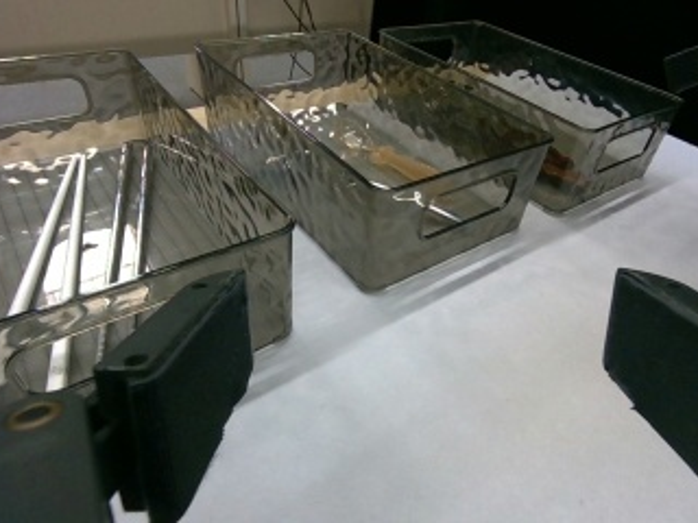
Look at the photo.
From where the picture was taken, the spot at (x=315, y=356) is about 10.2 inches away.
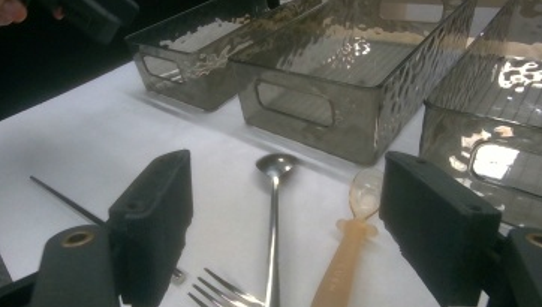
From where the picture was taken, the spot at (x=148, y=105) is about 16.8 inches away.
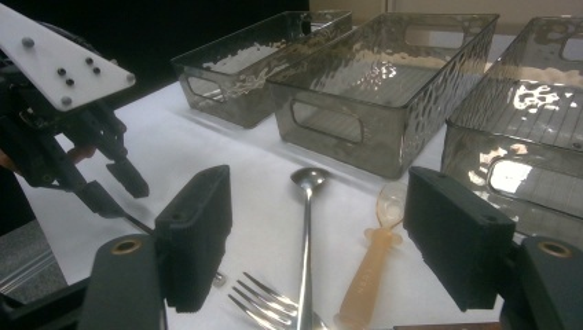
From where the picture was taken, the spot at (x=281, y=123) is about 13.4 inches away.
